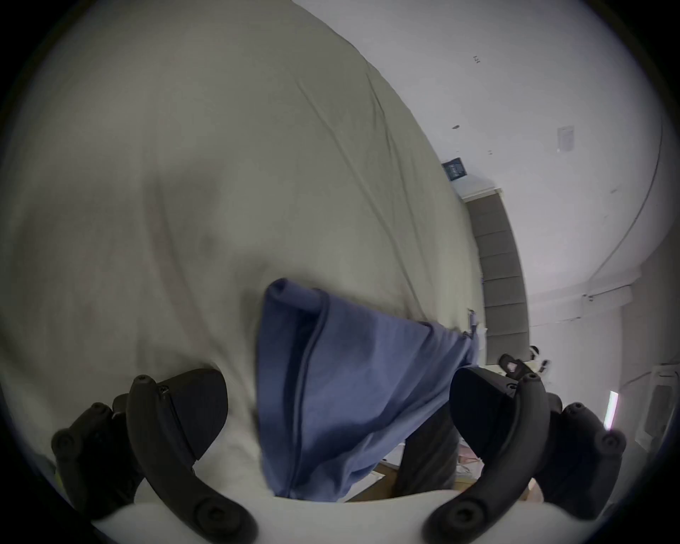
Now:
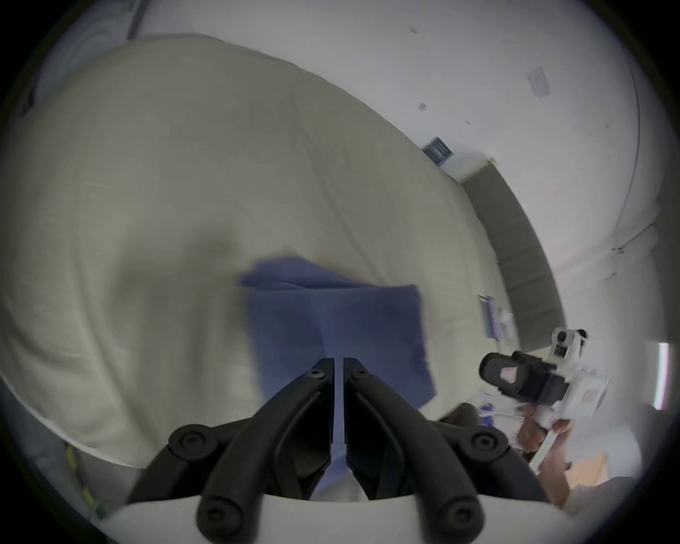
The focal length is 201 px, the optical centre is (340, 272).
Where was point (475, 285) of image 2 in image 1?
[467, 299]
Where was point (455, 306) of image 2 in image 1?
[455, 315]
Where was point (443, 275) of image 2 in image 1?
[453, 286]
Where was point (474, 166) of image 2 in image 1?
[481, 191]
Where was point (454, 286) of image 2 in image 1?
[457, 297]
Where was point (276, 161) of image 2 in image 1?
[362, 128]
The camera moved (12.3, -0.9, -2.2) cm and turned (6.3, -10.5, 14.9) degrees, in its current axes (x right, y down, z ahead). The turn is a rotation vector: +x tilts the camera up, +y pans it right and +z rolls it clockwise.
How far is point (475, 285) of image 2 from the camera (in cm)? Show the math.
Same point in image 1: (467, 299)
Lens distortion: too large to triangulate
Depth by eye ≈ 46.1 cm
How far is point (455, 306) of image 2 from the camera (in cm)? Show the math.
Same point in image 1: (455, 315)
Lens distortion: too large to triangulate
Depth by eye ≈ 36.4 cm
